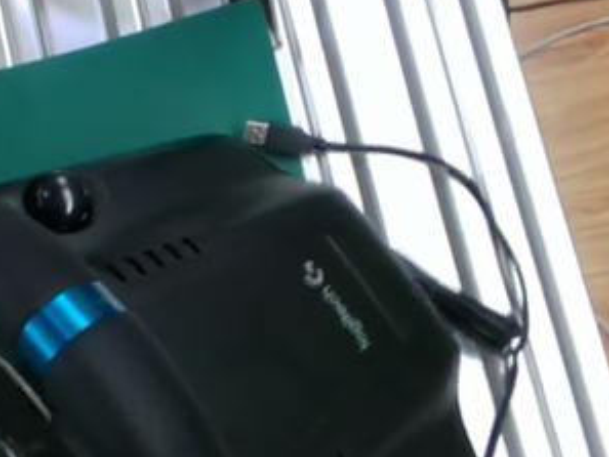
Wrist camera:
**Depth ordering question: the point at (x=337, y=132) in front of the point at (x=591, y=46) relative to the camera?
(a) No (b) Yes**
b

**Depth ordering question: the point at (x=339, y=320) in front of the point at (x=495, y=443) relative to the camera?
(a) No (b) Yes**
b

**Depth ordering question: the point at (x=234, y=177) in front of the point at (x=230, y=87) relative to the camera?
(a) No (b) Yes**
b

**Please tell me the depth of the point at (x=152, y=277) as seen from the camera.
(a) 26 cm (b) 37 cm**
b

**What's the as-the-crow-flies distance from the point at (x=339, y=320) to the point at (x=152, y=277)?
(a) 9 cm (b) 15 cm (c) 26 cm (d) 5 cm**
a

